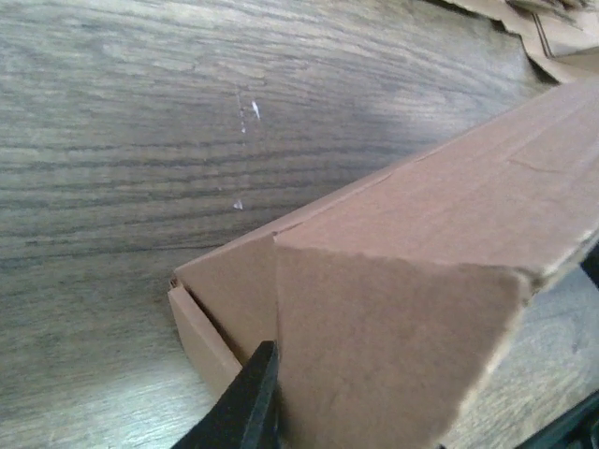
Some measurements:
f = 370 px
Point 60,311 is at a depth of 15 cm.
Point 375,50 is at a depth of 30 cm.
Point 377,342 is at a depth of 6 cm.
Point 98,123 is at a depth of 18 cm.
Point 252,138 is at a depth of 22 cm.
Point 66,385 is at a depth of 15 cm.
